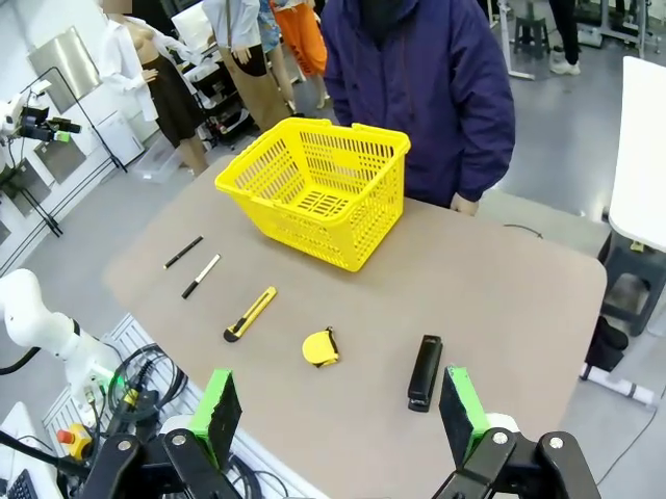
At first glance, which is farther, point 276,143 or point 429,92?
point 276,143

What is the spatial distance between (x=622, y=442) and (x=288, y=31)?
3.39 metres

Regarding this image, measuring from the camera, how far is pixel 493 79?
662mm

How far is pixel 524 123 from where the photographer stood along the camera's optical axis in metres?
2.37

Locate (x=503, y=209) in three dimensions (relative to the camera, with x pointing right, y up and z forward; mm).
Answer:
(942, 278, 1930)

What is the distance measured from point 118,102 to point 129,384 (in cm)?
387.1

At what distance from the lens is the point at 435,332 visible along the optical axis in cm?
61.9

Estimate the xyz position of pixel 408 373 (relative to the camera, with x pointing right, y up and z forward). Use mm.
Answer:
(123, -184, 584)

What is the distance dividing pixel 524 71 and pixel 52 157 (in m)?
4.84

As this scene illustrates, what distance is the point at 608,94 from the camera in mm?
2388

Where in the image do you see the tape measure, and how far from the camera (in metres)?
(322, 347), 0.636 metres

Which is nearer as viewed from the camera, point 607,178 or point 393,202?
point 393,202

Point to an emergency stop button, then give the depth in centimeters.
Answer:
(72,438), 73.5 centimeters

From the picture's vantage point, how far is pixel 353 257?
69.3 centimetres

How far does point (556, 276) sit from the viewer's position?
24.01 inches

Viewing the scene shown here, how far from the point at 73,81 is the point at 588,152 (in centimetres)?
471.3

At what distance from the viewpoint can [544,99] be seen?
250.6 cm

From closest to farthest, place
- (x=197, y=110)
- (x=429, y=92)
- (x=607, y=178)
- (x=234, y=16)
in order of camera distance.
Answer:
(x=429, y=92)
(x=234, y=16)
(x=607, y=178)
(x=197, y=110)

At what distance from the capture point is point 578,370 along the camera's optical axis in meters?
0.49
